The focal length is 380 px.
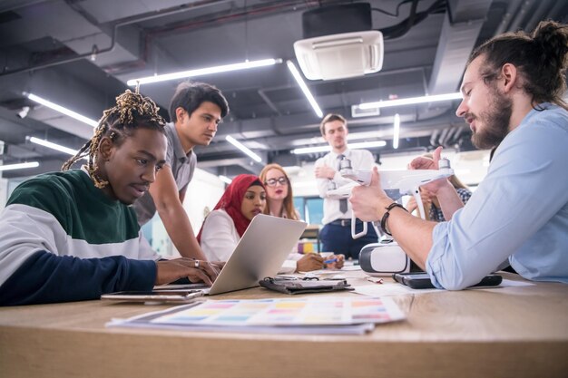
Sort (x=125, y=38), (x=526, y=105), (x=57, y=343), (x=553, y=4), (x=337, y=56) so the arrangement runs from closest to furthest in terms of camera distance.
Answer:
1. (x=57, y=343)
2. (x=526, y=105)
3. (x=337, y=56)
4. (x=553, y=4)
5. (x=125, y=38)

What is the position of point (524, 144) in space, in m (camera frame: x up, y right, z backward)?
(0.10, 0.54, -0.86)

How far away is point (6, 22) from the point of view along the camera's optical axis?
4.76 metres

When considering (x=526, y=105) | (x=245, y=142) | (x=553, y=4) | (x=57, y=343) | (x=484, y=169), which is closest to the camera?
(x=57, y=343)

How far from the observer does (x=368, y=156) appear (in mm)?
3678

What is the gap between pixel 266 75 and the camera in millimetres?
6906

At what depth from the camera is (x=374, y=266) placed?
1.35 m

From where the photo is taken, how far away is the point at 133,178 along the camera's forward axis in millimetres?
1269

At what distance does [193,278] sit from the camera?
108cm

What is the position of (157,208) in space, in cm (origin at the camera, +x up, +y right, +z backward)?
(-10, -64, -192)

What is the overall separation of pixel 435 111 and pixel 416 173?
253 inches

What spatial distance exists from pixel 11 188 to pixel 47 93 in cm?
492

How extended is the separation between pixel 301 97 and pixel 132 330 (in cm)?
780

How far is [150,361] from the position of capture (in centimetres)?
43

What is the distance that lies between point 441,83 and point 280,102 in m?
3.59

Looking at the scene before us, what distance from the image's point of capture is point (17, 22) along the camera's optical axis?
466 centimetres

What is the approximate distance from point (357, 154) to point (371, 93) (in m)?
4.46

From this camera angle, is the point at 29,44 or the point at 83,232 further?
the point at 29,44

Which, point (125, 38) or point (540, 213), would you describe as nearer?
point (540, 213)

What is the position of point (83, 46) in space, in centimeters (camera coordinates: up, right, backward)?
(177, -249, -470)

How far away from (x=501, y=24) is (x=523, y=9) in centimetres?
58

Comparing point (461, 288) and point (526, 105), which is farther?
point (526, 105)

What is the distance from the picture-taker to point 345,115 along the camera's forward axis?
774 cm
